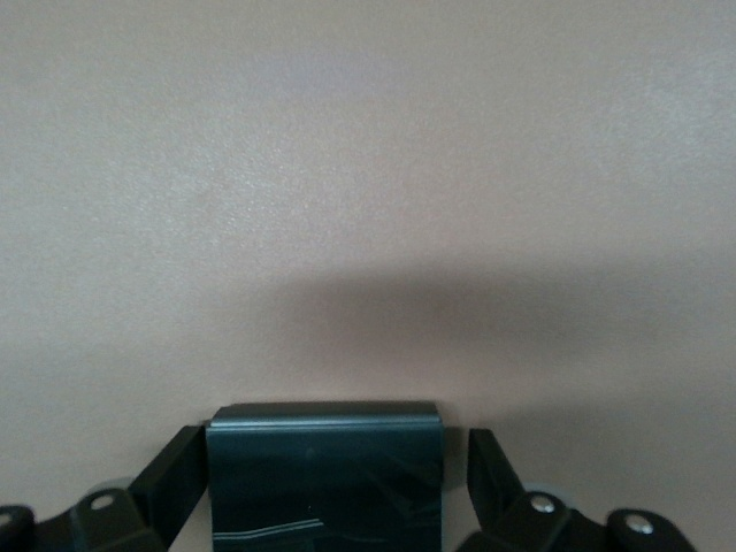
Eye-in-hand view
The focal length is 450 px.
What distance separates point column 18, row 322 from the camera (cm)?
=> 15 cm
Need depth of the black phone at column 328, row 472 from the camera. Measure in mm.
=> 131 mm
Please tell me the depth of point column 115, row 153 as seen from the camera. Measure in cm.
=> 15 cm
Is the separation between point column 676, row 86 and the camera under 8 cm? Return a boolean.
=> false
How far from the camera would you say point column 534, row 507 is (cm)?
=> 10 cm
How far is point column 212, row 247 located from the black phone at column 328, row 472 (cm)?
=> 8 cm
